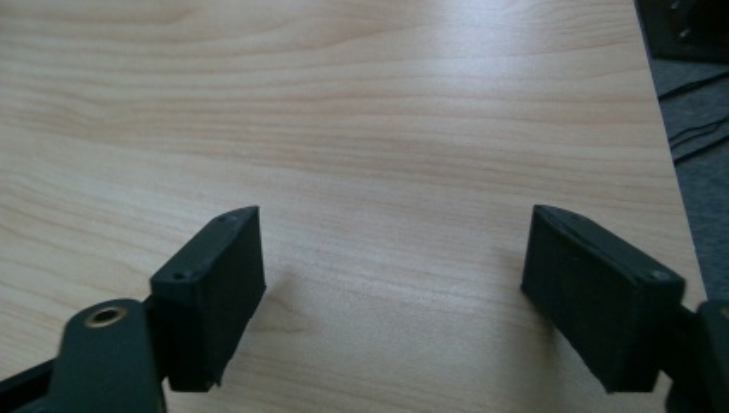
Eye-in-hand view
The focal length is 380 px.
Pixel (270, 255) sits 11.4 cm from the camera.
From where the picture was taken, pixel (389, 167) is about 12.8 cm away.
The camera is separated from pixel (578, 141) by 12.7 cm.
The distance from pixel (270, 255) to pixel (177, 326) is 5.2 cm.
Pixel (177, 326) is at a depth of 6.3 cm.
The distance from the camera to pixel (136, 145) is 13.9 cm.
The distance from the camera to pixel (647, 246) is 10.7 cm.
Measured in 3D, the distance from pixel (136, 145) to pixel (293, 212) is 6.9 cm.
